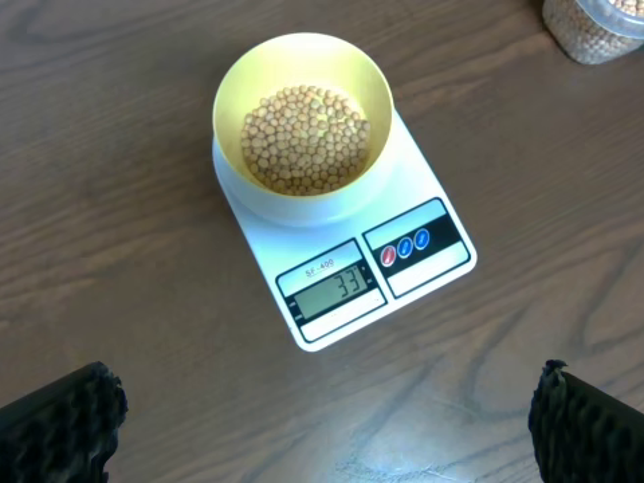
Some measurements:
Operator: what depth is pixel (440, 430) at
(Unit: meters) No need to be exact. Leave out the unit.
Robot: 0.31
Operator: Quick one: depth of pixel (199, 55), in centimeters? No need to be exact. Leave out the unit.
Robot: 39
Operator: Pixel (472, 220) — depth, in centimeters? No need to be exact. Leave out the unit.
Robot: 35
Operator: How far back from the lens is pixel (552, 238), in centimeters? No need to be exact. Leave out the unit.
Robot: 35
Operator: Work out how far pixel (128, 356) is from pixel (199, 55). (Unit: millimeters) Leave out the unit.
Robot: 264
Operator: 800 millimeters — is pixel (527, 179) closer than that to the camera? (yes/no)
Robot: yes
